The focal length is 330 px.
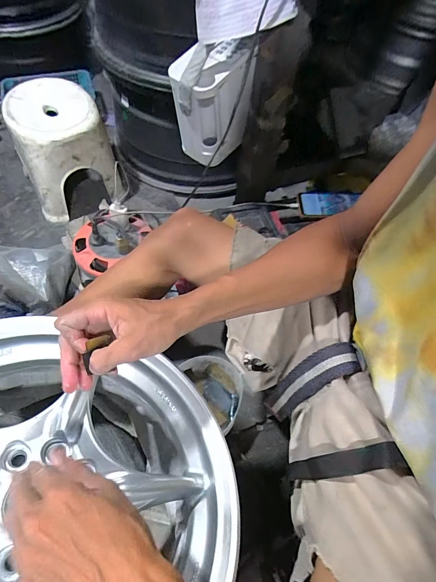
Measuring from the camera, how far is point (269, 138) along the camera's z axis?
684 millimetres

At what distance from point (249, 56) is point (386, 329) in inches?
20.25

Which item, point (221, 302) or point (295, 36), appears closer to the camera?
point (221, 302)

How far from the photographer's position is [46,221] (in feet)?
2.97

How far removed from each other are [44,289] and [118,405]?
1.126 ft

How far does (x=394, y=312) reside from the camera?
0.33 meters

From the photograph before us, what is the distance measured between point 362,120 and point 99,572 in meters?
1.32

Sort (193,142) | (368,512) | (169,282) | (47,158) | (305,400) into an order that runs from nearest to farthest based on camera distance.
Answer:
(368,512) → (305,400) → (169,282) → (193,142) → (47,158)

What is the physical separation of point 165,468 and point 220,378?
10.27 inches

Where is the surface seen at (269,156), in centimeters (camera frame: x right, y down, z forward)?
(9.8, -26.2, 71.5)

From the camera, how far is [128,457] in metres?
0.47

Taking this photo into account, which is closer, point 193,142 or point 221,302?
point 221,302

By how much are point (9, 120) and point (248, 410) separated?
86.5 cm

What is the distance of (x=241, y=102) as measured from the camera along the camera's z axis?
0.64 m

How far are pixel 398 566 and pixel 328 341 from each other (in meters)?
0.22

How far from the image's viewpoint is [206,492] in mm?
344

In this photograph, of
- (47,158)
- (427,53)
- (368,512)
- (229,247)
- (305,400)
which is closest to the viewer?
(368,512)

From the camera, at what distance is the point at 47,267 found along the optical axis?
0.73 meters

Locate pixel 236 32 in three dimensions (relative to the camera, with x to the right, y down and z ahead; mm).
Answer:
(22, -369, 535)

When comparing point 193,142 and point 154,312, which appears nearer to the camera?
point 154,312

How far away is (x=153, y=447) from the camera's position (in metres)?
0.45

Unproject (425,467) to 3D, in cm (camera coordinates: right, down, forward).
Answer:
(16.2, 14.1, 25.8)

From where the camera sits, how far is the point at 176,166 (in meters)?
0.97
